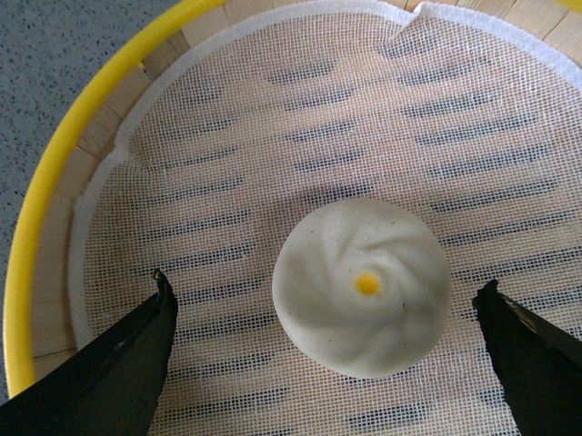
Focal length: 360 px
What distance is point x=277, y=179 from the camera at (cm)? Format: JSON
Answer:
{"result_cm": 14.3}
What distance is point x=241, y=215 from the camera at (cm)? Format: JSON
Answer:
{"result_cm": 14.1}
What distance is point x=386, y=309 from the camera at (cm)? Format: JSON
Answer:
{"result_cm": 9.8}
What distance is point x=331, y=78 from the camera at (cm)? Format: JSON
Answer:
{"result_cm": 14.8}
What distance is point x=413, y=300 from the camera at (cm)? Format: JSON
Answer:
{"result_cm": 10.0}
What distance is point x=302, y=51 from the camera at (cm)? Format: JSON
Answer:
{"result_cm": 14.6}
